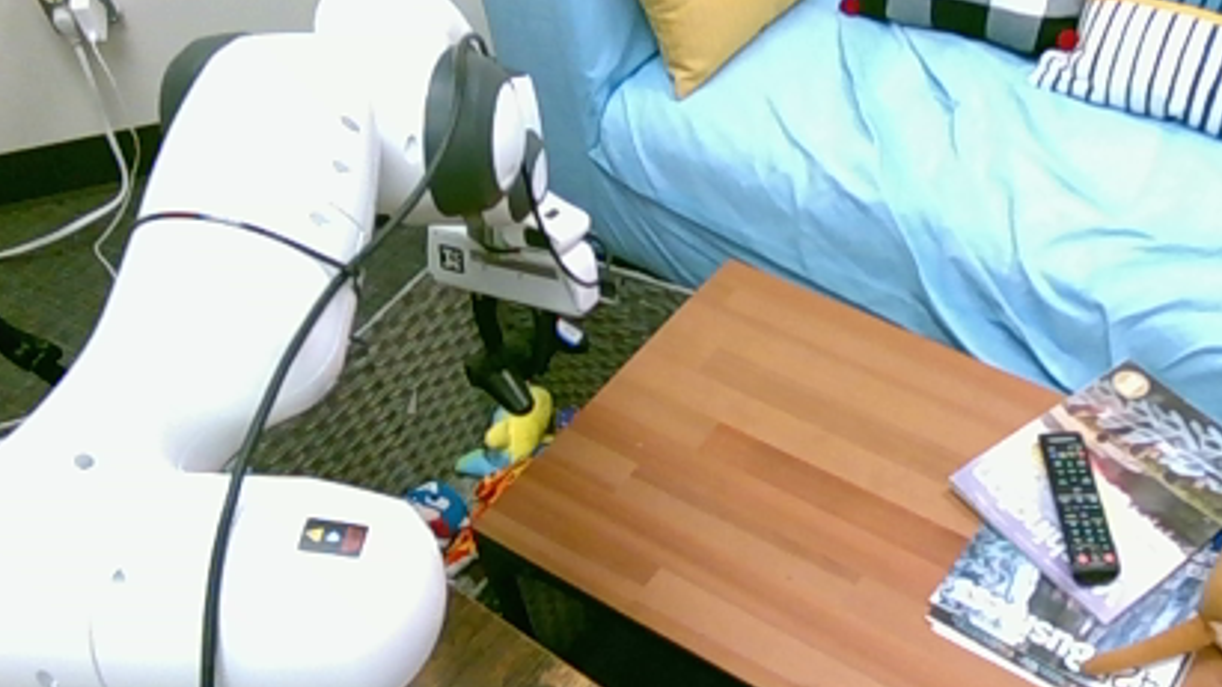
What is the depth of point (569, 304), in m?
1.306
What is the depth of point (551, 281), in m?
1.299
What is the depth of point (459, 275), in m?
1.343
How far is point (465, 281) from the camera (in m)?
1.344
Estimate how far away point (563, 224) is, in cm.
127.1
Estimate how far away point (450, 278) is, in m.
1.350
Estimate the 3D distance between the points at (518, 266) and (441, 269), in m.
0.102
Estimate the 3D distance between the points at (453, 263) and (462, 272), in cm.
1.4
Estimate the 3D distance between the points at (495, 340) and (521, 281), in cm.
10.6
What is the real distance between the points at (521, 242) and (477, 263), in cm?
8.7
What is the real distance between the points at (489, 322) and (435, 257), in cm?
9.3
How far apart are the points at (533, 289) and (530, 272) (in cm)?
2.1
